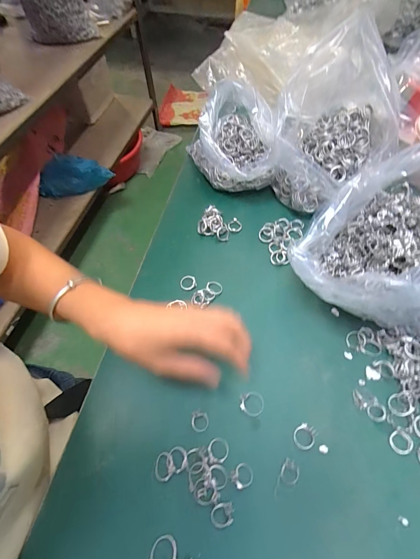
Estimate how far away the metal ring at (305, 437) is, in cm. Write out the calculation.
Endpoints: (304, 423), (304, 451)
Actual span ≈ 2.8 cm
Span in the image = 451 - 423 = 28 px
Focal length ≈ 290 px
Distance from the camera = focal length * actual span / span in the image = 290 * 2.8 / 28 = 29.0 cm
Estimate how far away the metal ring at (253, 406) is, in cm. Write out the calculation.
Endpoints: (251, 391), (251, 417)
Actual span ≈ 2.7 cm
Span in the image = 417 - 391 = 26 px
Distance from the camera = focal length * actual span / span in the image = 290 * 2.7 / 26 = 30.1 cm
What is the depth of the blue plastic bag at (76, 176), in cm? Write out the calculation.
Endpoints: (40, 176), (114, 176)
Actual span ≈ 29.3 cm
Span in the image = 114 - 40 = 74 px
Distance from the camera = focal length * actual span / span in the image = 290 * 29.3 / 74 = 114.8 cm
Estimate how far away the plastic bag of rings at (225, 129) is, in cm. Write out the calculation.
Endpoints: (228, 79), (228, 192)
Actual span ≈ 17.5 cm
Span in the image = 192 - 79 = 113 px
Distance from the camera = focal length * actual span / span in the image = 290 * 17.5 / 113 = 44.9 cm
